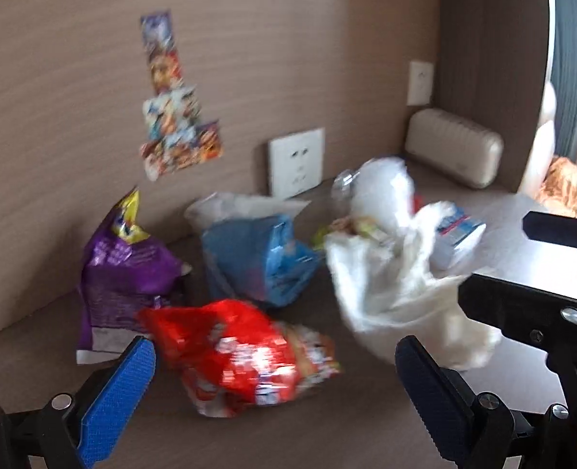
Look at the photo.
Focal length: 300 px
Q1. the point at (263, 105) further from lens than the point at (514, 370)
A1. Yep

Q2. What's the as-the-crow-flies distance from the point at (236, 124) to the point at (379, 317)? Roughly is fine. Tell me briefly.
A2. About 23 cm apart.

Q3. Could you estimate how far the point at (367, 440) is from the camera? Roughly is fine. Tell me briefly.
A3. Maybe 15 cm.

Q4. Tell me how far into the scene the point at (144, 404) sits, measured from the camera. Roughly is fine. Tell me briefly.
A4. It's about 17 cm away.

